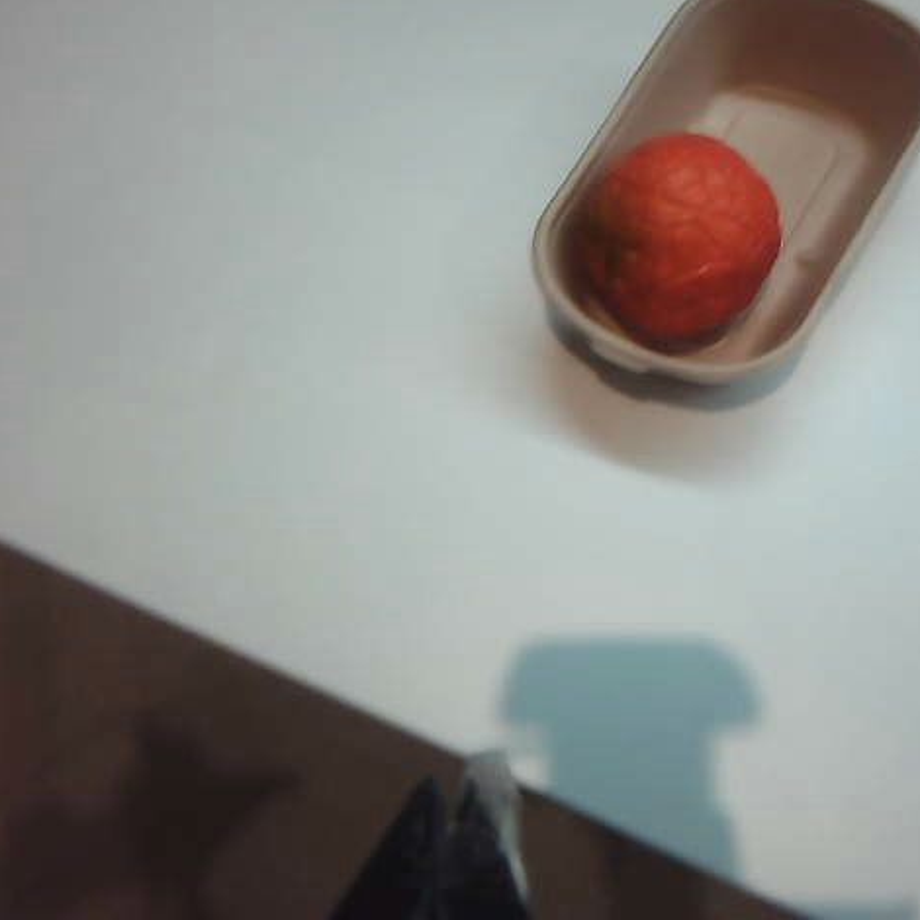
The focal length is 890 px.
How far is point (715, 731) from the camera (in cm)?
31.7
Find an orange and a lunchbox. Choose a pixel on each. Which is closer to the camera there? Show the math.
Orange: at (680, 235), depth ≈ 30.9 cm
Lunchbox: at (566, 235), depth ≈ 34.5 cm
Comparison: 30.9 < 34.5
Closer to the camera: orange
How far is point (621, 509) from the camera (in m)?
0.347
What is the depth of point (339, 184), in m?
0.414
